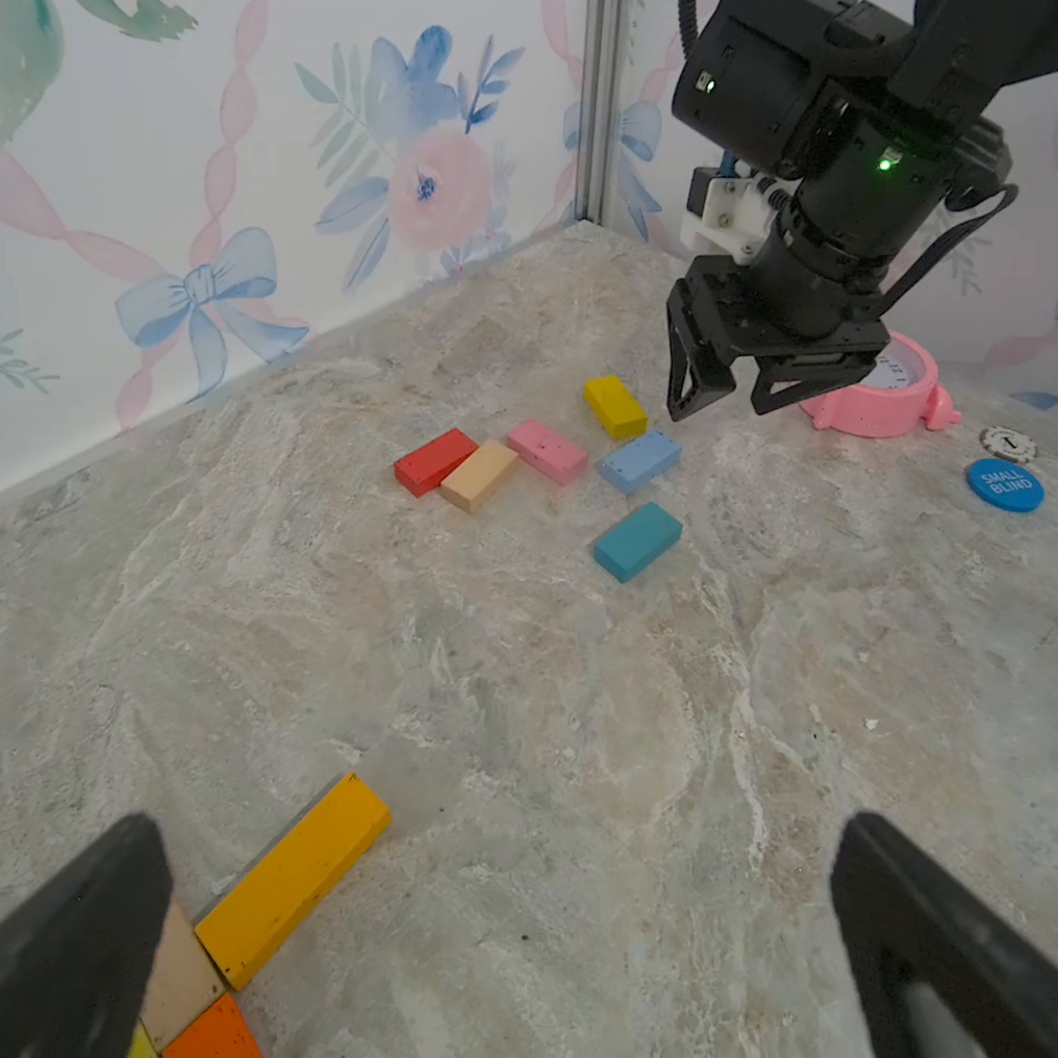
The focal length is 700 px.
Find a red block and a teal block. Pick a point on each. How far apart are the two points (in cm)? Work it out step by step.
Red block: pixel (418, 470), depth ≈ 52.2 cm
Teal block: pixel (639, 539), depth ≈ 47.3 cm
Offset across the image ≈ 16.2 cm
Depth offset = 52.2 - 47.3 = 4.9 cm
Distance = √(offset across the image² + depth offset²) = √(16.2² + 4.9²) = 16.9 cm
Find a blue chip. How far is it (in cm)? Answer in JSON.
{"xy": [1008, 487], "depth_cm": 52.4}
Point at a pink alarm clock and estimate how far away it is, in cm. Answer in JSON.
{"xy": [897, 400], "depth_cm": 55.1}
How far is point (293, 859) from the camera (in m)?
0.328
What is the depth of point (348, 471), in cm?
54.0
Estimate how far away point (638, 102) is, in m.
0.827
